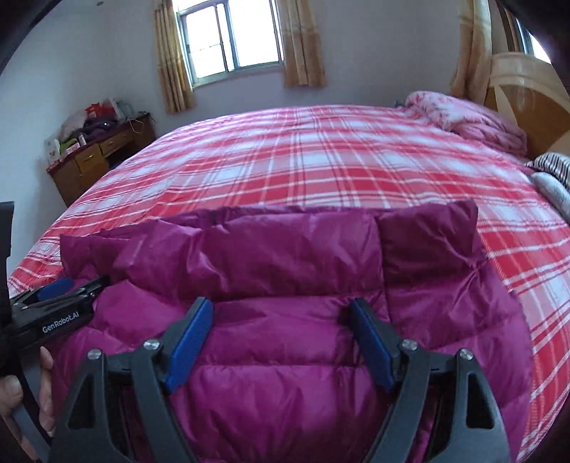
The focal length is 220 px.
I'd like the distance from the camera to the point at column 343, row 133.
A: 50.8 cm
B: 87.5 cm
A
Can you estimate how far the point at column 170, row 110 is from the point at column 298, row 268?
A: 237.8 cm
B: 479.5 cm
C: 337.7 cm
A
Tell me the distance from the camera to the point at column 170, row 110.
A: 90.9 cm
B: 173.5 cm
B
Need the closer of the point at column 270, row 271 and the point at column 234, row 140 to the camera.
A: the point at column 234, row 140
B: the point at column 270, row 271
B
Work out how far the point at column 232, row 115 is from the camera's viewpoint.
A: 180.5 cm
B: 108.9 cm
B
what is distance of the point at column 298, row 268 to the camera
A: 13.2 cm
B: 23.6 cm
A
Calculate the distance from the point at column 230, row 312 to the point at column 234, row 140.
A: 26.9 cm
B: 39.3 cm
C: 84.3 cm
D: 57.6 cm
D
